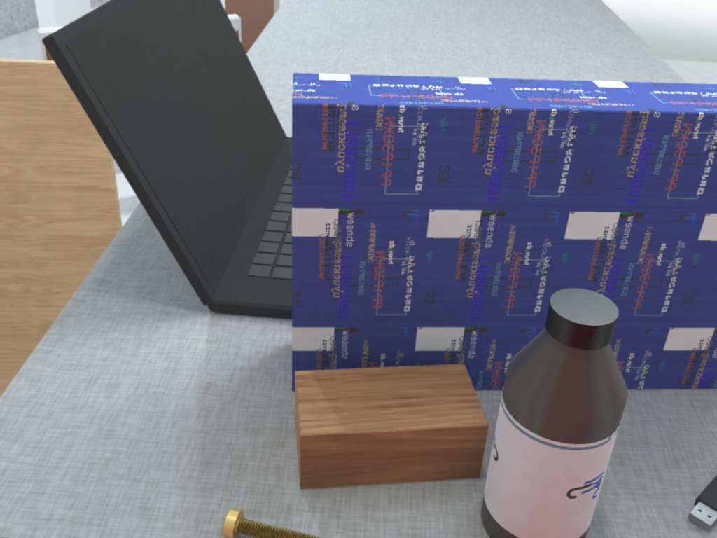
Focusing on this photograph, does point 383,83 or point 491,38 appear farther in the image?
point 491,38

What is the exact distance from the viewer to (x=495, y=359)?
1.596 feet

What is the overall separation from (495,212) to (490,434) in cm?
13.8

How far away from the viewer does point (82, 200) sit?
1281mm

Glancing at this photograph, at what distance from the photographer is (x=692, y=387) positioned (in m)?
0.510

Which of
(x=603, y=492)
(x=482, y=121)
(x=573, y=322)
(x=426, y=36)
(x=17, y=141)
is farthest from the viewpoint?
(x=426, y=36)

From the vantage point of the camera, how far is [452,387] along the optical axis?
1.439 ft

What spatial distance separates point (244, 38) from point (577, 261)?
2243 millimetres

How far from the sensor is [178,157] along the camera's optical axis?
0.575m

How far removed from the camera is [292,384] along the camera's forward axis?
487 millimetres

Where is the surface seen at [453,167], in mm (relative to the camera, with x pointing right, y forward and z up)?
(52, 415, 56)

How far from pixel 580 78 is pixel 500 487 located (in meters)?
0.895

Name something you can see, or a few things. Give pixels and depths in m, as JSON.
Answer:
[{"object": "block", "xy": [387, 425], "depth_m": 0.408}]

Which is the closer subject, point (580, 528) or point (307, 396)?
point (580, 528)

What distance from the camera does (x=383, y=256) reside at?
0.442 meters

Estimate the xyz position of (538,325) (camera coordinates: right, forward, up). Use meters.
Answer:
(0.113, 0.475, -0.035)

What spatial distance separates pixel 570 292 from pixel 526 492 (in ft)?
0.329

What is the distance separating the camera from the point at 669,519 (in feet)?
1.357
